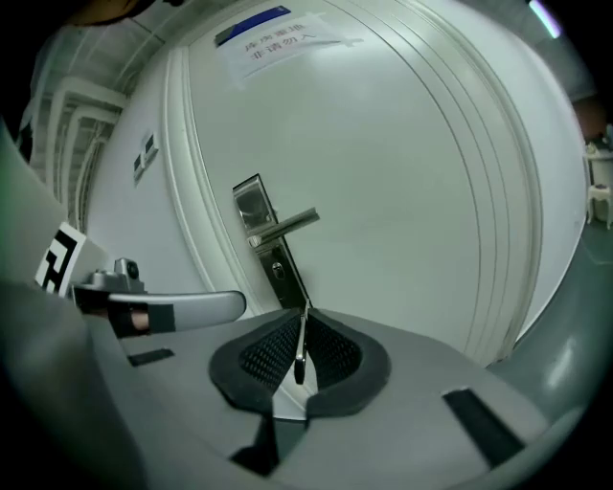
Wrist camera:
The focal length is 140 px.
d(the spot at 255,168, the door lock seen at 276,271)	22.0 cm
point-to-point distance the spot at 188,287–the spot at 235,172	37.2 cm
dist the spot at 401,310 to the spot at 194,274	54.7 cm
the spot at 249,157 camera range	27.1 cm
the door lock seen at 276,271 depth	29.9 cm
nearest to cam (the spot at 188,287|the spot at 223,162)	The spot at 223,162
